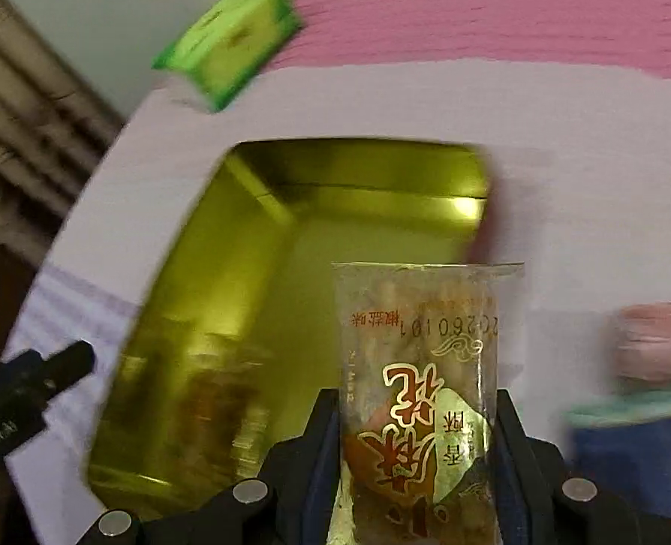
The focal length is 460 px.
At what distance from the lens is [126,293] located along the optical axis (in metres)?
0.364

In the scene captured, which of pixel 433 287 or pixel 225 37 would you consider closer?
pixel 433 287

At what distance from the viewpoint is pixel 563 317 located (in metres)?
0.201

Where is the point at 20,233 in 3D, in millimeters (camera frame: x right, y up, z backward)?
(-740, 93, -895)

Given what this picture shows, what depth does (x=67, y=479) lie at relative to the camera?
305 millimetres

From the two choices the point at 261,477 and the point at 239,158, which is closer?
the point at 261,477

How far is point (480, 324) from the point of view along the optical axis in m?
0.109

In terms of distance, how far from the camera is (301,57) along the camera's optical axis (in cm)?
41.8

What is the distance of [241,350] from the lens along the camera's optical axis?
11.00 inches

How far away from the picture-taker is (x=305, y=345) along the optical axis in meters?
0.260

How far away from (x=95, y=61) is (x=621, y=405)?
1.067 meters

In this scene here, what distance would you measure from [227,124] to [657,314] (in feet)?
1.251

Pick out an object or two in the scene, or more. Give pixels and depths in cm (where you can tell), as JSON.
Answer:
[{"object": "green tissue pack", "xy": [232, 46], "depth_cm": 41.1}, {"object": "clear twist-snack packet", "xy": [422, 421]}]

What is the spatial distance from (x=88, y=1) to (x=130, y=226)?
0.573m

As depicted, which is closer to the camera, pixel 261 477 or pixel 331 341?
pixel 261 477

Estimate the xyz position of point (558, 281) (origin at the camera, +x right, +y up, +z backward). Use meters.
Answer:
(0.110, -0.004, -0.210)

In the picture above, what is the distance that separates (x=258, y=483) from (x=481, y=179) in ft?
0.598

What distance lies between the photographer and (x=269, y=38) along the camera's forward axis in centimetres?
43.2
